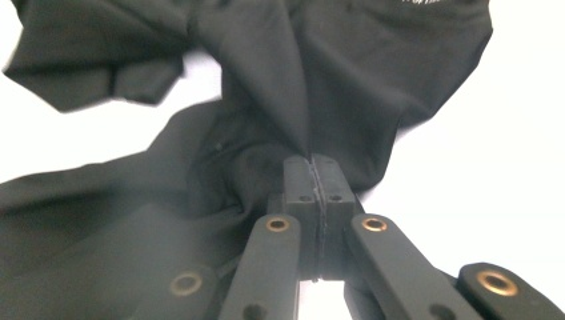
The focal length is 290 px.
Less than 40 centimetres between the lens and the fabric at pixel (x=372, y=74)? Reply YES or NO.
YES.
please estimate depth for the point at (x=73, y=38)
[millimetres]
183 millimetres.
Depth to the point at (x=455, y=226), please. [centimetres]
14.6 centimetres.
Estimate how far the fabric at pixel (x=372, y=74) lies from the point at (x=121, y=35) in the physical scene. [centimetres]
16.7 centimetres.
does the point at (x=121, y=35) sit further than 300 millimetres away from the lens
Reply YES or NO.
NO.
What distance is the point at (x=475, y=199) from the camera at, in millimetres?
154 millimetres.
